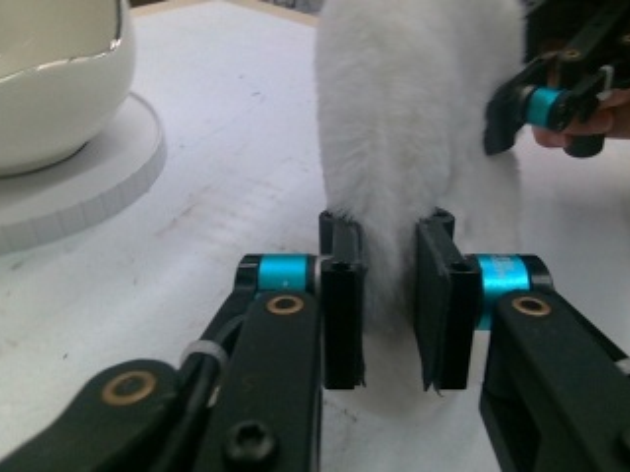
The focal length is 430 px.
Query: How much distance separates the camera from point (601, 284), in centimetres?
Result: 22.5 centimetres, roughly.
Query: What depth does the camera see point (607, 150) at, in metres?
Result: About 0.377 metres from the camera.
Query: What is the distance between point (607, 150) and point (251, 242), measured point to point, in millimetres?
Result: That's roughly 354 millimetres.
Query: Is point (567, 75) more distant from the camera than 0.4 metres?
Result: no
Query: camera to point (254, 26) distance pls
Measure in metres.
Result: That's 0.517 metres.
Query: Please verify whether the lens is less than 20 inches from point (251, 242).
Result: yes
